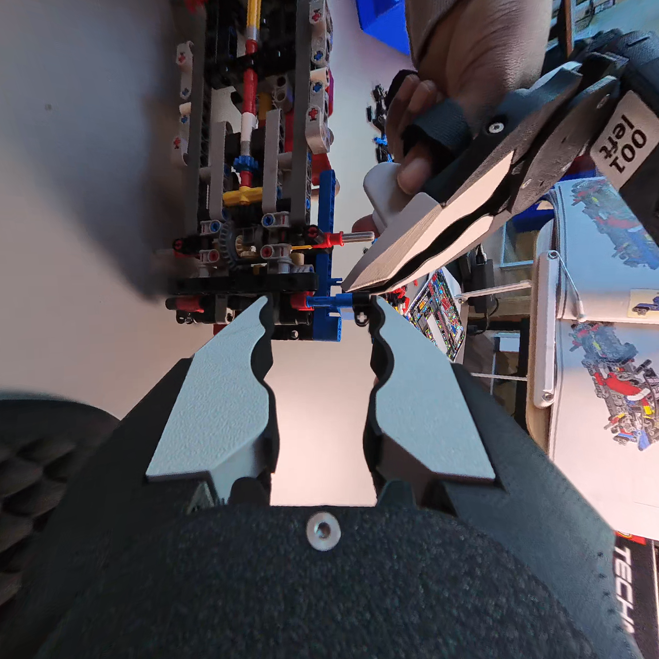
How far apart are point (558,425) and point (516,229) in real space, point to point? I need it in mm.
5076 mm or so.
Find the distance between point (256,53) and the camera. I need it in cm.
15.1 cm, roughly.
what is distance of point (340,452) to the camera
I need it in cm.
32.4 cm or so.
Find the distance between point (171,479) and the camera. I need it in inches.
It's 2.4 in away.
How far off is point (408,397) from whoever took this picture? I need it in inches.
The camera is 3.2 in from point (408,397).
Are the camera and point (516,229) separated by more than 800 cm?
no
